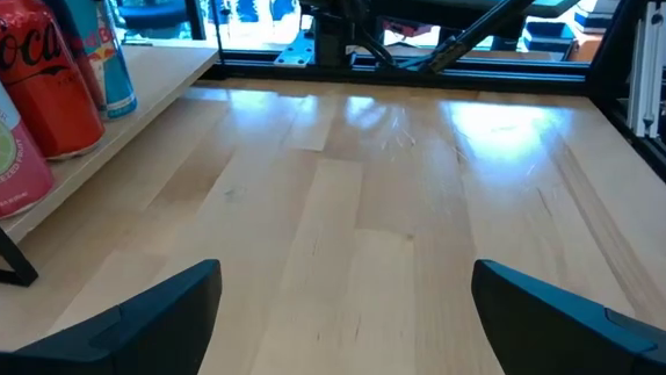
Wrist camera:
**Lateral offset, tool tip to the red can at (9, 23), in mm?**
Maybe 204 millimetres to the left.

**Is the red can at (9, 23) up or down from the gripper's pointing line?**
It's up in the gripper's frame.

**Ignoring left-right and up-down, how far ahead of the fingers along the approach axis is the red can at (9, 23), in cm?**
About 17.0 centimetres along the axis.

